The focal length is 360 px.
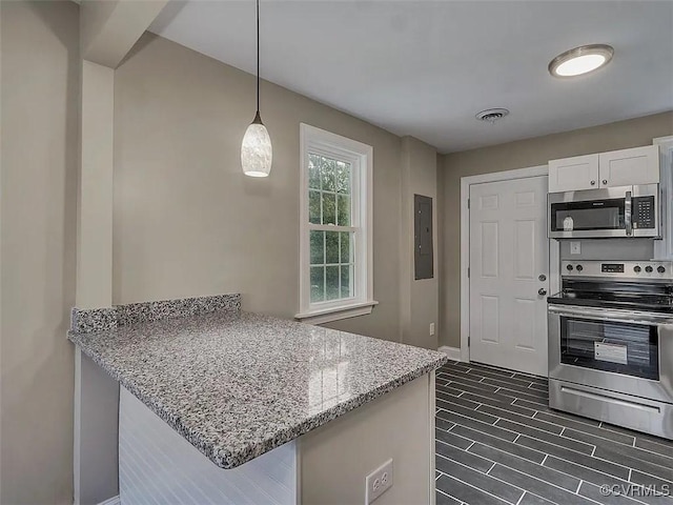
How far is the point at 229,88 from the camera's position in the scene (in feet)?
7.46

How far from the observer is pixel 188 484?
1.22 m

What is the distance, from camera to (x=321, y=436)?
939mm

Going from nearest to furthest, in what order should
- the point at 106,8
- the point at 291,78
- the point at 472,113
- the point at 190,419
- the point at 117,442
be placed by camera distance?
the point at 190,419, the point at 106,8, the point at 117,442, the point at 291,78, the point at 472,113

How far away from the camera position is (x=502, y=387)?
3.38 metres

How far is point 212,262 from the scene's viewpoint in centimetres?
217

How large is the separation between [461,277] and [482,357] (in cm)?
91

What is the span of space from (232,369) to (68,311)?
1067 mm

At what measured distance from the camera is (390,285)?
11.6 feet

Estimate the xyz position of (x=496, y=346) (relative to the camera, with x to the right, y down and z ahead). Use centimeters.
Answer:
(173, 102, 394)

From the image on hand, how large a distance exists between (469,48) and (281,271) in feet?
5.87

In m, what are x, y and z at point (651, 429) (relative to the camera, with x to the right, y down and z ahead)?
(2.14, 1.20, 2.47)

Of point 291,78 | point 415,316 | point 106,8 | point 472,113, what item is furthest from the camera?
point 415,316

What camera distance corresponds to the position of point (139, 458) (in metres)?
1.60

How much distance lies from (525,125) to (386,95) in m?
1.49

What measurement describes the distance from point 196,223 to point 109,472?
1.33 m

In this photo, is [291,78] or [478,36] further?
[291,78]

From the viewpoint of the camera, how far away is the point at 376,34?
6.34ft

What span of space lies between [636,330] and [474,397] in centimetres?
130

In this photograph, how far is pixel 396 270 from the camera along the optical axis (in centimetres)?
363

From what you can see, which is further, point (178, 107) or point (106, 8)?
point (178, 107)

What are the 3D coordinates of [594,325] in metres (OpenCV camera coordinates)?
(1.95, 0.55, 2.75)

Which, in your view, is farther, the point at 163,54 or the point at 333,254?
the point at 333,254
